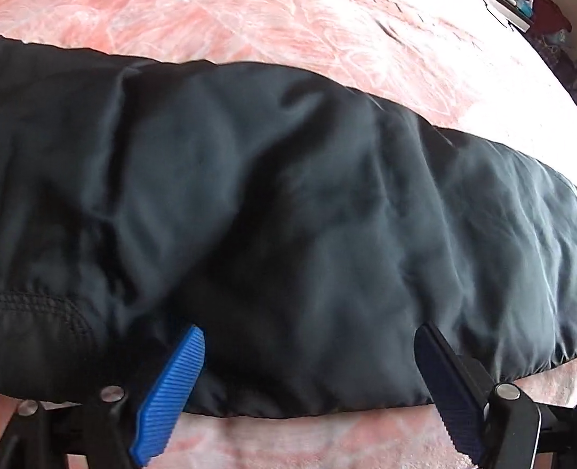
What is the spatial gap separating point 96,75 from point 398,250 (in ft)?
0.590

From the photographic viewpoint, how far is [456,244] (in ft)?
0.567

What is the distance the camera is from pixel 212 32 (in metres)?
0.242

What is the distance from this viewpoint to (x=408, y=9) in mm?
420

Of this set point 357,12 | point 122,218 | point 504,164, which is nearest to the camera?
point 122,218

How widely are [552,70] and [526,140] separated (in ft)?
7.647

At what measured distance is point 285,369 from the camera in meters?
0.123

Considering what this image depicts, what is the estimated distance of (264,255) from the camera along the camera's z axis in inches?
5.44

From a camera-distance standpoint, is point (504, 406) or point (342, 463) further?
point (342, 463)

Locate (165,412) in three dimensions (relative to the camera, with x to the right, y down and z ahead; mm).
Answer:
(-34, 48, 75)

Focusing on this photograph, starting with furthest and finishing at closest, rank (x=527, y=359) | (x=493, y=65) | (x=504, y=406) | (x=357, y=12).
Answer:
(x=493, y=65)
(x=357, y=12)
(x=527, y=359)
(x=504, y=406)

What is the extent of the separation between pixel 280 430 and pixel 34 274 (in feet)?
0.409

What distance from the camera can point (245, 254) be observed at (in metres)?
0.136

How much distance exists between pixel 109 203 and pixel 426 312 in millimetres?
153

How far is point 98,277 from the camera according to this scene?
0.111 metres

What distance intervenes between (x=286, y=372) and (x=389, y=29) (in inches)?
16.19

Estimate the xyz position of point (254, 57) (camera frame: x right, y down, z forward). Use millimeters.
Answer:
(-30, -145, 240)

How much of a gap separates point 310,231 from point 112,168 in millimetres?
92

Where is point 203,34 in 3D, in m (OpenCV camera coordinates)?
(-0.075, -0.171, 0.238)

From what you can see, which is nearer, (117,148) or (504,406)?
(504,406)

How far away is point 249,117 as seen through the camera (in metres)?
0.154

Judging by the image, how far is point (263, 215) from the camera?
0.144 metres

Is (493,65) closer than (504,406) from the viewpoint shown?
No
